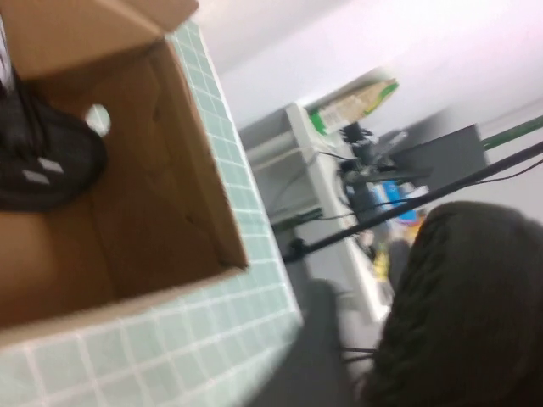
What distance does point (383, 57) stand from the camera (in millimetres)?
1126

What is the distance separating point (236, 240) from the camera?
1.257ft

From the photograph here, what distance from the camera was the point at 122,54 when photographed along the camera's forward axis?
0.401 m

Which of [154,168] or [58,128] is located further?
[154,168]

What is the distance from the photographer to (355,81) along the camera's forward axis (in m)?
1.187

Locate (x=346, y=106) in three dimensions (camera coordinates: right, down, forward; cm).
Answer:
(18.4, -24.7, 120.4)

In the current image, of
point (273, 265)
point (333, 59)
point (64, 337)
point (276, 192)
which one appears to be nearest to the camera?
point (64, 337)

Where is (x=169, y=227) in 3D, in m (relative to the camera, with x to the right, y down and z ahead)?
(-0.078, 0.013, 0.405)

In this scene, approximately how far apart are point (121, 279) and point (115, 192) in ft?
0.234

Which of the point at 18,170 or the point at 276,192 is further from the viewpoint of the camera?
the point at 276,192

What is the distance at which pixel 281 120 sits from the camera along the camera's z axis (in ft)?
4.014

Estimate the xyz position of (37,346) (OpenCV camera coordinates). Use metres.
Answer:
(-0.151, 0.089, 0.340)

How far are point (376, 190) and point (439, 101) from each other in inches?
16.02

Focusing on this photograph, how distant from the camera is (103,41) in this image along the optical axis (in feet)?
1.238

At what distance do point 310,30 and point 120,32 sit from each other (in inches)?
24.20

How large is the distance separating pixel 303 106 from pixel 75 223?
0.859m

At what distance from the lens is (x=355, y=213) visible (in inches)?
48.39

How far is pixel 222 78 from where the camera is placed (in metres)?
0.971

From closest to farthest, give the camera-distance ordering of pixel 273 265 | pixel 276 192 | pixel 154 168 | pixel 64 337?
pixel 64 337 → pixel 154 168 → pixel 273 265 → pixel 276 192

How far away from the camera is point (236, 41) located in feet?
2.918

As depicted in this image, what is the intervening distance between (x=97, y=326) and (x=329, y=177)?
0.845m

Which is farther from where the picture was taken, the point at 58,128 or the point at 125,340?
the point at 125,340

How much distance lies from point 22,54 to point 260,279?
39.8 centimetres
